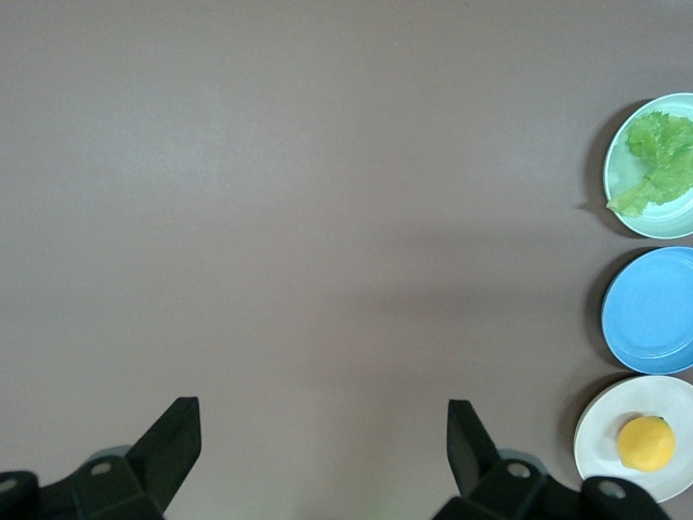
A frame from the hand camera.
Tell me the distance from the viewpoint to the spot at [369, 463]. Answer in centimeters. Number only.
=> 67.7
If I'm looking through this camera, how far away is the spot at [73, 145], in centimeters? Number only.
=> 57.2
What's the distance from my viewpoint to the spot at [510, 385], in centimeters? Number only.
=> 66.1
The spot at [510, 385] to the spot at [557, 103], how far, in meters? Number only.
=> 0.425
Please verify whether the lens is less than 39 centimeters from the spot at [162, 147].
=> No.
